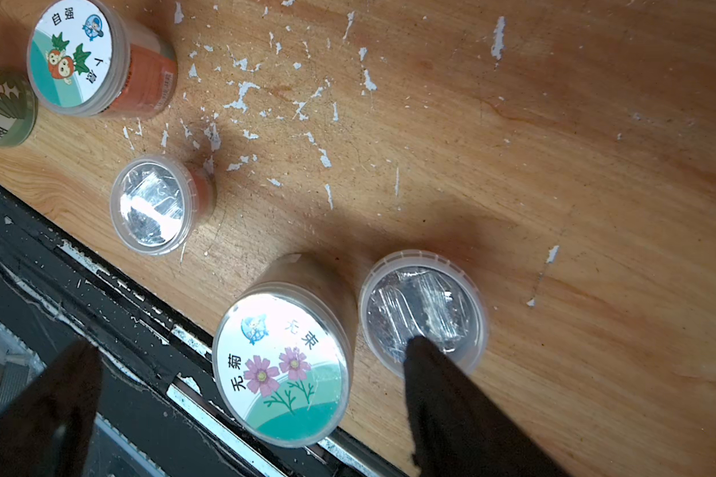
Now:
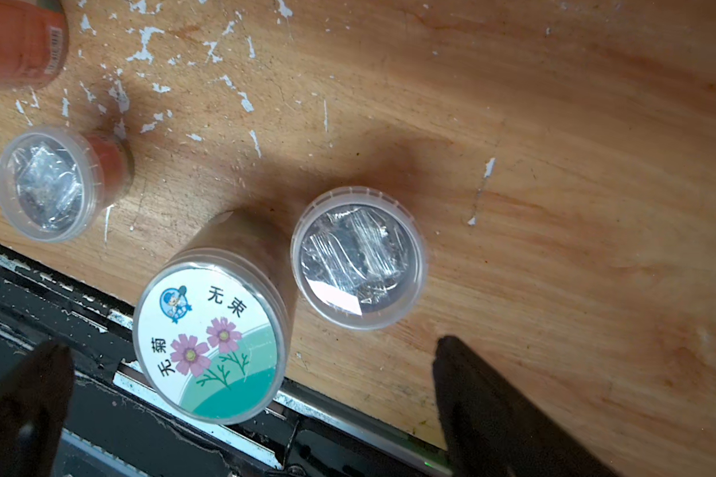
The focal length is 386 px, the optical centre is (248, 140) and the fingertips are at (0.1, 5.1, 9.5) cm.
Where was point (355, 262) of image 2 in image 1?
[418, 320]
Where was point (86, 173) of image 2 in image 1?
[187, 200]
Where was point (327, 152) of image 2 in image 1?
[394, 214]
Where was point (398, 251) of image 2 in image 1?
[460, 317]
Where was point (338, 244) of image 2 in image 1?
[404, 301]
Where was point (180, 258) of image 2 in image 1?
[261, 288]
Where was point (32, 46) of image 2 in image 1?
[151, 86]
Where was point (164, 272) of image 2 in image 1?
[247, 297]
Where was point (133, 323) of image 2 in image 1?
[203, 340]
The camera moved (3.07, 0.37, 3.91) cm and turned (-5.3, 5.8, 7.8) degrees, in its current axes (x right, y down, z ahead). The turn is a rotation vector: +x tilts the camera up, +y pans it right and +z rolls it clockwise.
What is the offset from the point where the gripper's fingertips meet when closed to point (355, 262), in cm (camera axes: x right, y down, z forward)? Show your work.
Match in image 1: (418, 320)
Lens distortion: small
Without the rotation = (418, 320) rotated by (5.3, -5.8, -7.8) degrees = (387, 252)
Disparity in x = 387 - 355 = 32 px
Pixels from centre = 387 - 248 = 139 px
Depth = (focal length · move right - pixels from centre · move ahead) / disparity = (386 · 3.07 - 139 · 3.91) / 32 = (1185.02 - 543.49) / 32 = 641.53 / 32 = 20.0 cm
Right of the camera ≈ 5.5 cm
Down from the camera ≈ 5.9 cm
Offset = (right, down, depth) - fingertips = (5.5, 5.9, 20.0) - (0.1, 5.1, 9.5) = (5.4, 0.8, 10.5) cm
Between the fingers? no
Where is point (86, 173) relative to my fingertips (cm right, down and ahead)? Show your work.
Match in image 1: (187, 200)
Lens distortion: small
Without the rotation = (187, 200) rotated by (5.3, -5.8, -7.8) degrees = (154, 175)
Disparity in x = 154 - 86 = 68 px
Pixels from centre = 154 - 248 = -94 px
Depth = (focal length · move right - pixels from centre · move ahead) / disparity = (386 · 3.07 - (-94) · 3.91) / 68 = (1185.02 - (-367.54)) / 68 = 1552.56 / 68 = 22.8 cm
Right of the camera ≈ -9.6 cm
Down from the camera ≈ 1.8 cm
Offset = (right, down, depth) - fingertips = (-9.6, 1.8, 22.8) - (0.1, 5.1, 9.5) = (-9.7, -3.3, 13.3) cm
Between the fingers? no
